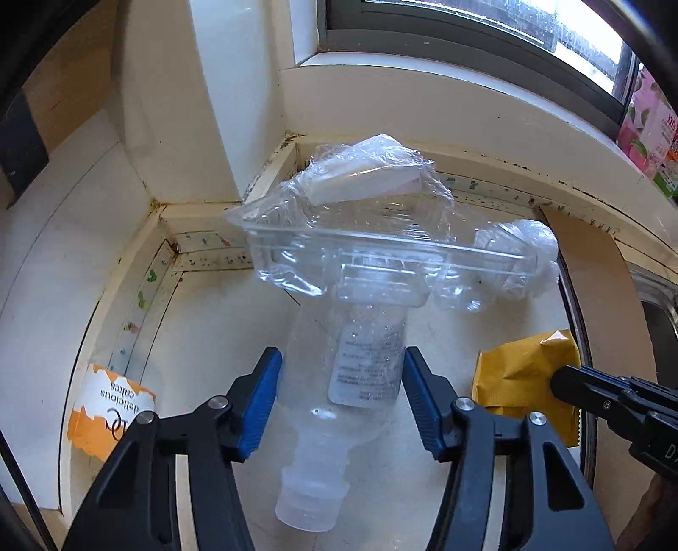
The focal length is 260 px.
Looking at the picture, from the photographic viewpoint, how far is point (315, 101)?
183 mm

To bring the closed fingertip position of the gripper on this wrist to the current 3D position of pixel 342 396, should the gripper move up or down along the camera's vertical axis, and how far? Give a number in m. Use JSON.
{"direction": "down", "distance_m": 0.023}

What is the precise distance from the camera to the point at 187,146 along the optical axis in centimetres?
12.6

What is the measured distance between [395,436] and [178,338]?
0.152 meters

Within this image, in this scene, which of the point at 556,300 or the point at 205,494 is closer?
the point at 205,494

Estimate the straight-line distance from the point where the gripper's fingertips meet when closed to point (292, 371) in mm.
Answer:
30

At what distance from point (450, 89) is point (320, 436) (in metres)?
0.264

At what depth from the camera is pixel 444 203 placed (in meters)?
0.128

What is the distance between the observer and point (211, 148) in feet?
0.424

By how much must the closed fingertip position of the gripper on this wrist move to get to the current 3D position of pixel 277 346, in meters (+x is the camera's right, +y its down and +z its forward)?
(-0.036, 0.000, 0.021)

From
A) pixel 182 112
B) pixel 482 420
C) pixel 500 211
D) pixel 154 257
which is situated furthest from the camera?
pixel 500 211

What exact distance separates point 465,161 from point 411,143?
5.4 centimetres

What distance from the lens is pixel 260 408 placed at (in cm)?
8.5

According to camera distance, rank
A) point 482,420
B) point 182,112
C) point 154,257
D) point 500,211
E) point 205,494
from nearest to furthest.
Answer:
point 205,494 < point 482,420 < point 182,112 < point 154,257 < point 500,211

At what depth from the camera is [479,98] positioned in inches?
6.05

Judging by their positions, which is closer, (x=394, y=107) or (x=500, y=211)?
(x=394, y=107)

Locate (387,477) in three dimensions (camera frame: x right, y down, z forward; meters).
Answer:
(0.026, 0.099, 0.108)

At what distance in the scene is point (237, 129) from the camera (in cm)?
14.0

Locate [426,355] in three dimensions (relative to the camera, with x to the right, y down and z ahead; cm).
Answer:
(5.2, 4.0, 14.6)

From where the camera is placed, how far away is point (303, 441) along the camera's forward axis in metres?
0.120

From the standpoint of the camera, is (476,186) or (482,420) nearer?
(482,420)

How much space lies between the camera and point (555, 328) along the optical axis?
0.147m

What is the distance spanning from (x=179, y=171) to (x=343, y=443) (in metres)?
0.197

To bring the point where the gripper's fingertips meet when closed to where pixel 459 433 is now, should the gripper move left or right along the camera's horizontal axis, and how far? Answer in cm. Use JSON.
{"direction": "right", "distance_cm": 3.8}

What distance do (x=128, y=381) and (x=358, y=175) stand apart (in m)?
0.165

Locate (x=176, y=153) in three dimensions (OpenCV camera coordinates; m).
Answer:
(-0.106, -0.088, 0.130)

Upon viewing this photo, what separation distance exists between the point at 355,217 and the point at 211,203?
0.117 meters
